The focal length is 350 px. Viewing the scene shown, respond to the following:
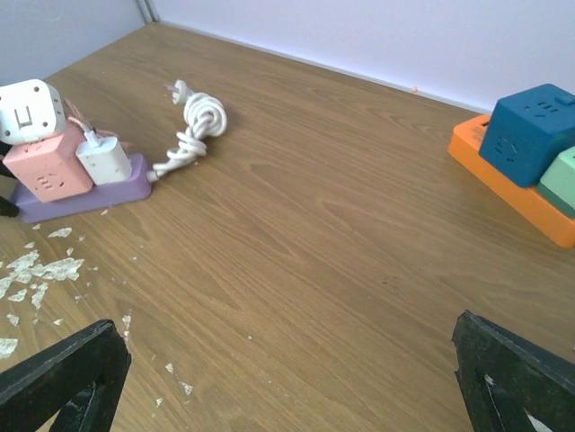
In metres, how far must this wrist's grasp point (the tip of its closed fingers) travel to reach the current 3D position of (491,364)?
0.05

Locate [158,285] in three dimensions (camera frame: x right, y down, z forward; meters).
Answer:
(-0.127, 0.066, 0.341)

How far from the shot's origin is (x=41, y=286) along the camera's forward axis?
1.177 ft

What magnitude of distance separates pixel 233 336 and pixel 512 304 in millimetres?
231

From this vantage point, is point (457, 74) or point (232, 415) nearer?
point (232, 415)

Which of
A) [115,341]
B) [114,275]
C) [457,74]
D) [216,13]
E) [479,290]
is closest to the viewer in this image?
[115,341]

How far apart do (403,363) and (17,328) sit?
35.2 centimetres

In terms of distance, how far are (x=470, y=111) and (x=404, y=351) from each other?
321mm

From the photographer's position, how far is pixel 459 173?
37.8 centimetres

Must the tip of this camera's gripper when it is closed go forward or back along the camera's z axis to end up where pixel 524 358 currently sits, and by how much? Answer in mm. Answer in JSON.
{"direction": "back", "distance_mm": 29}

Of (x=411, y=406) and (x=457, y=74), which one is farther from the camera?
(x=457, y=74)

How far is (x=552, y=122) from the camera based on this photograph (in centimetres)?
27.5

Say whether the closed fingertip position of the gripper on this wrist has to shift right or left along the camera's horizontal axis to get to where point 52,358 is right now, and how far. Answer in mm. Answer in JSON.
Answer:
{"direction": "left", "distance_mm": 47}

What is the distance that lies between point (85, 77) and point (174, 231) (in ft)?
1.52

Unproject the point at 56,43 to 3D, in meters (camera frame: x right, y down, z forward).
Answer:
(-0.474, -0.353, 0.708)

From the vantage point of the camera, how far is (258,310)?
310 mm

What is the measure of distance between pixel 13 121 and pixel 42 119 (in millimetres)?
30

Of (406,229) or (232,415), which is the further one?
(406,229)

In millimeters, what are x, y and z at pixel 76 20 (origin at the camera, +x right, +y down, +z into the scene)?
(-438, -406, 718)

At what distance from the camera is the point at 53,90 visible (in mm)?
359

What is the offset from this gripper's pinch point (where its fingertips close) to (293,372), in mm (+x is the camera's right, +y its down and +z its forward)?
(3, 88, 178)

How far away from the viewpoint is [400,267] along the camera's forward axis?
31.7 centimetres

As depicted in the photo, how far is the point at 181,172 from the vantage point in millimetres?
442

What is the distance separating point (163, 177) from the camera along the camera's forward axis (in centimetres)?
44.1

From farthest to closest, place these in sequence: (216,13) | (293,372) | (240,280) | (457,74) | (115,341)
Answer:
(216,13) → (457,74) → (240,280) → (293,372) → (115,341)

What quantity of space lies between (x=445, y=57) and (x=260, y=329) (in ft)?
1.33

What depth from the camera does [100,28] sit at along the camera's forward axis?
755 millimetres
